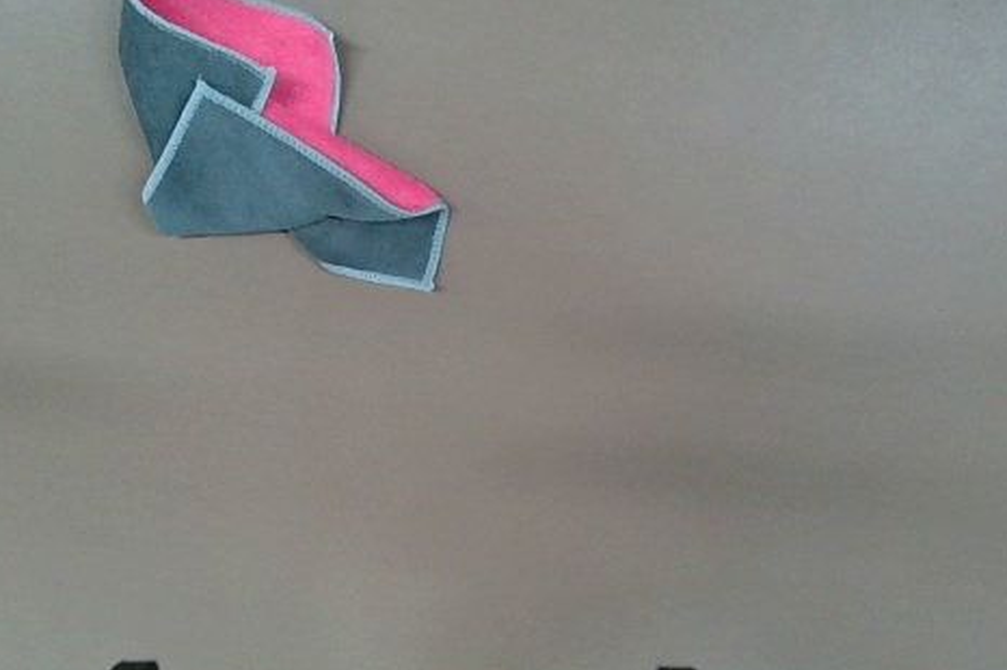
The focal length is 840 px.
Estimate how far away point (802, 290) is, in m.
0.58
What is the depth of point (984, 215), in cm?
56.9
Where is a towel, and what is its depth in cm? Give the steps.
Location: (262, 152)
Edge pixels: (258, 231), (307, 19)
Span in pixels = √((307 - 258)² + (231 - 19)²) = 218 px
True span ≈ 13.3 cm
Depth = focal length × true span / span in pixels = 840 × 13.3 / 218 = 51.2 cm
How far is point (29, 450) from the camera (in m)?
0.59
